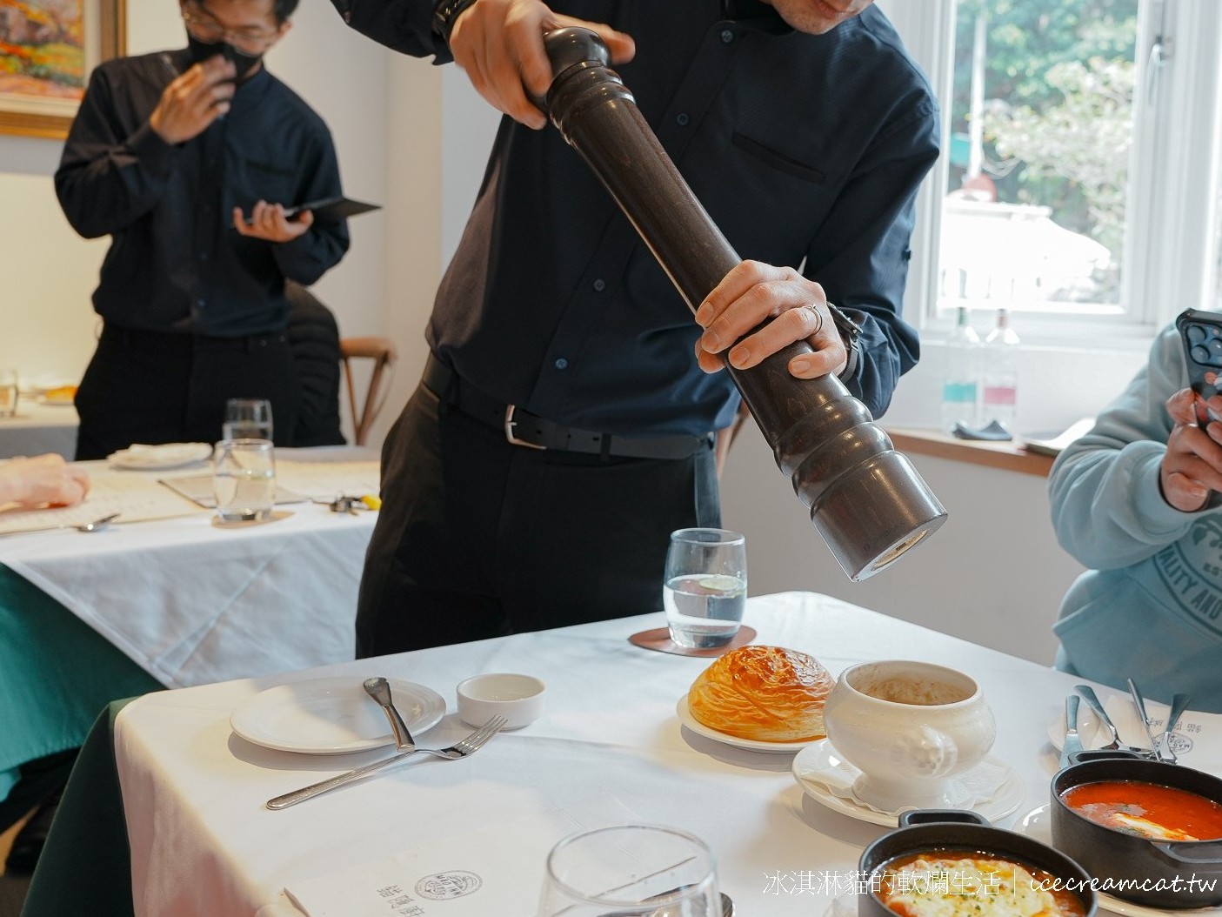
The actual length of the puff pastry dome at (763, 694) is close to eleven centimetres.
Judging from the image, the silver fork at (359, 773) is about nineteen centimetres long.
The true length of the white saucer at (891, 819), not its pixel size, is sixteen centimetres.
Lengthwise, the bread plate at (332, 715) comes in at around seventeen centimetres.
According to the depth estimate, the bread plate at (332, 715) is one hundred thirty-nine centimetres from the camera.
